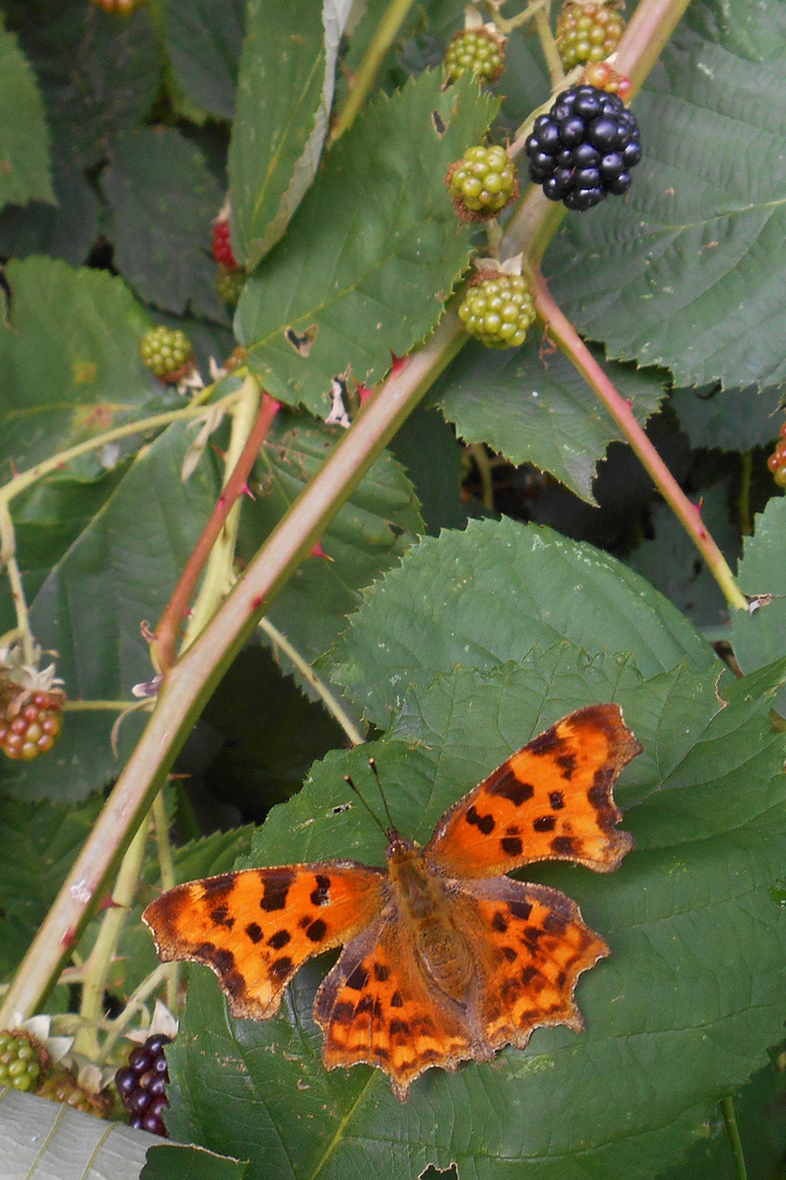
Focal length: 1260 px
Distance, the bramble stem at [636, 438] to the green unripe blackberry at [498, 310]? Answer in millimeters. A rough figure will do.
22 millimeters
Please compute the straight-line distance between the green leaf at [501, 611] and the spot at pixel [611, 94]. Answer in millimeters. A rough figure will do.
58 millimeters
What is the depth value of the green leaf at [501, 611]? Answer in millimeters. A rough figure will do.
148 millimeters
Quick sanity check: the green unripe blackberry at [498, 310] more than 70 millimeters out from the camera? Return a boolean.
True
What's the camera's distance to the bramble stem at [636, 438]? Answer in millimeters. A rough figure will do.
145 millimeters
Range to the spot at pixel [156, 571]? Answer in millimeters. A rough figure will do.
181 millimeters
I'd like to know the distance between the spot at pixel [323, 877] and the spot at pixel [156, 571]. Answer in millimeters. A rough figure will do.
67 millimeters
